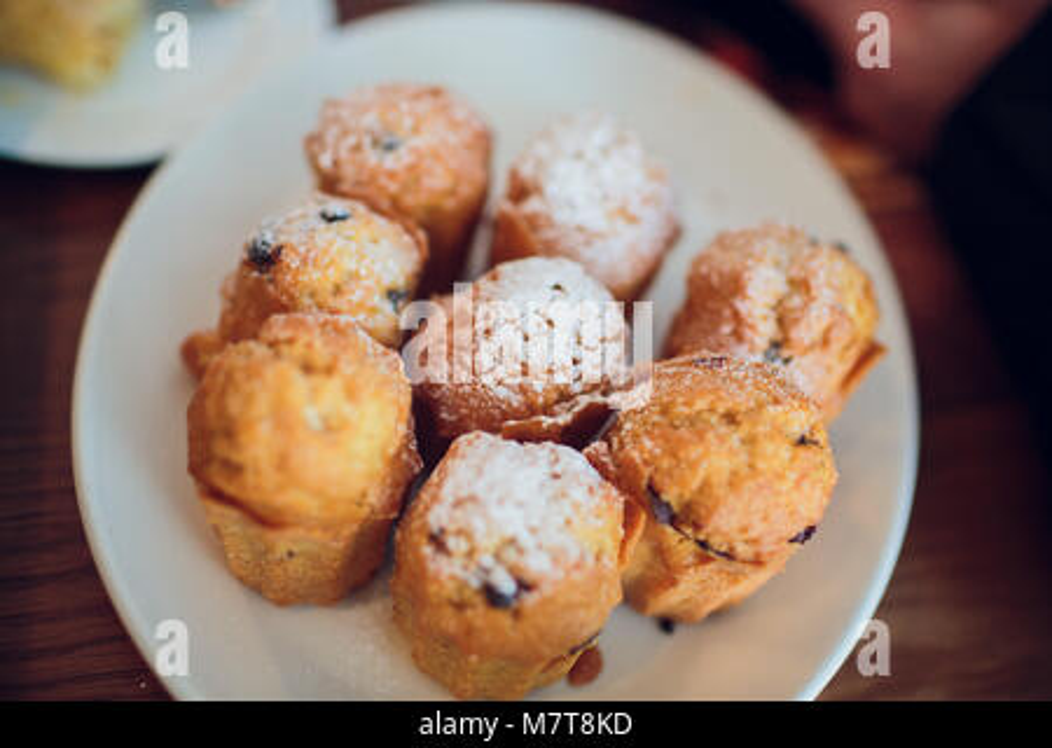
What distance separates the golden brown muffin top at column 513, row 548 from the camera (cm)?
About 30.1 cm from the camera.

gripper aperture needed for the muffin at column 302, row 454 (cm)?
About 5.2 cm across.

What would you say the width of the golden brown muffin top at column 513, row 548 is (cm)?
The golden brown muffin top at column 513, row 548: about 5.0 cm.

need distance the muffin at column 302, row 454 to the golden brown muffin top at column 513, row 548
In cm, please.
Roughly 5.1 cm in a straight line.

